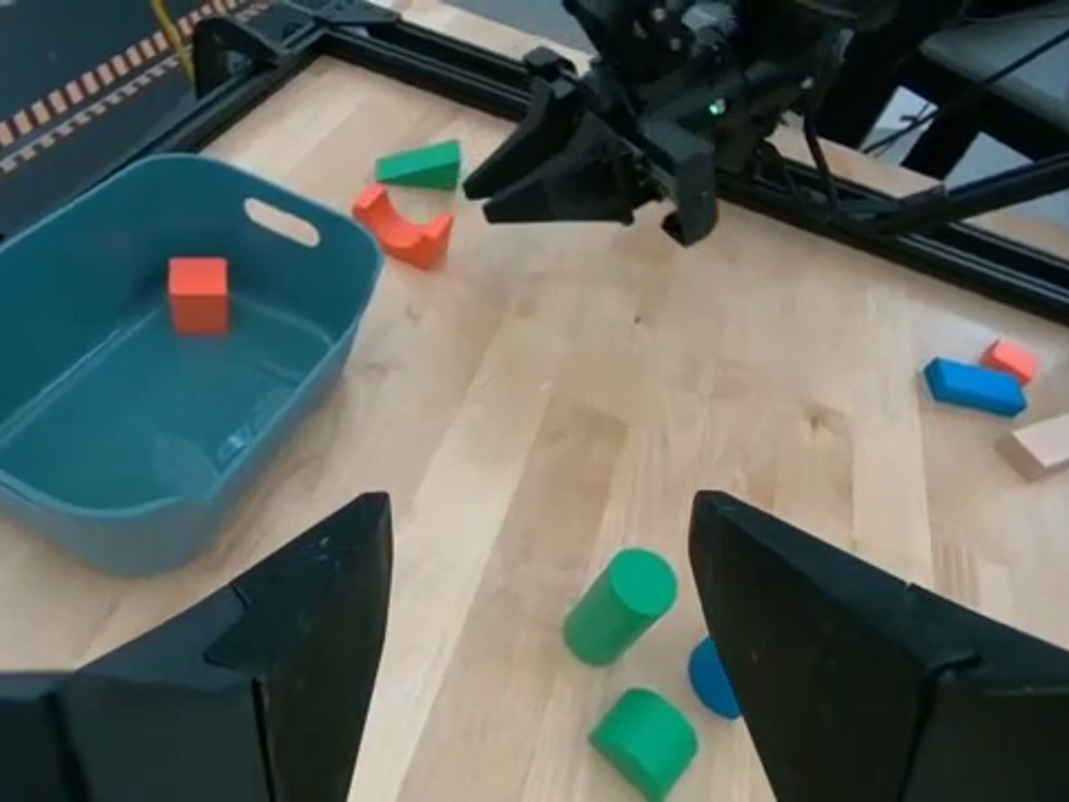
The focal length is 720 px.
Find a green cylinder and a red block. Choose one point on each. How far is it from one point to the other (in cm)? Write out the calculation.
Green cylinder: at (631, 593), depth ≈ 28.9 cm
Red block: at (194, 270), depth ≈ 39.5 cm
Difference in the image plane ≈ 26.3 cm
Depth difference = 39.5 - 28.9 = 10.6 cm
Total distance = √(difference in the image plane² + depth difference²) = √(26.3² + 10.6²) = 28.4 cm
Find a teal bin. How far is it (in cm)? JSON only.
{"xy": [105, 424], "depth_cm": 35.7}
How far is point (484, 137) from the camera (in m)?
0.596
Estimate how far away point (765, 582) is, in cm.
8.3
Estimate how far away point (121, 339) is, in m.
0.389
